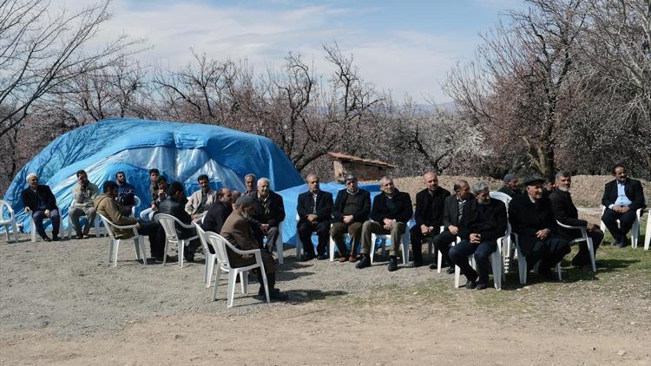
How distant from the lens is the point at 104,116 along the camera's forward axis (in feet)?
74.9

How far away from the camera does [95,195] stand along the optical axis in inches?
499

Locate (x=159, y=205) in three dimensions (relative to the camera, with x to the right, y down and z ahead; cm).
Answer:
(-237, 33, 1035)

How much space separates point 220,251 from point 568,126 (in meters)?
14.5

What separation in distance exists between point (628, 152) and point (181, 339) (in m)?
17.6

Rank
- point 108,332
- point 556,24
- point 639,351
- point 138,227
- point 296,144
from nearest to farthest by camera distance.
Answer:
point 639,351 < point 108,332 < point 138,227 < point 556,24 < point 296,144

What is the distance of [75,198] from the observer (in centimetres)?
1260

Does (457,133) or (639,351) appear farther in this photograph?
(457,133)

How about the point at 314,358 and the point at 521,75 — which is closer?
the point at 314,358

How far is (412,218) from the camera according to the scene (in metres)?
10.1

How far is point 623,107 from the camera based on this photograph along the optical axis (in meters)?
18.0

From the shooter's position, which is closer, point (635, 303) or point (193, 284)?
point (635, 303)

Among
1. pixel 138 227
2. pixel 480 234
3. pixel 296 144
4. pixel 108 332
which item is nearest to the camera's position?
pixel 108 332

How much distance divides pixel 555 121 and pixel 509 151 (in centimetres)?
233

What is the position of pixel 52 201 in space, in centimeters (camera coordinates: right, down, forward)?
(-472, 32, 1256)

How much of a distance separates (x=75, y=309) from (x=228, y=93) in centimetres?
1600

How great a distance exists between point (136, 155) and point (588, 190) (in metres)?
10.3

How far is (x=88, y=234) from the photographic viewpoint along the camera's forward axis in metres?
12.9

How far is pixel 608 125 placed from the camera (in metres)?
18.3

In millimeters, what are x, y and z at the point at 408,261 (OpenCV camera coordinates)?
(1126, 1067, 9867)

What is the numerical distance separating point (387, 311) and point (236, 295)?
1857mm

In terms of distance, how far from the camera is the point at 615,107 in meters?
18.5

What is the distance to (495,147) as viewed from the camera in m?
21.6
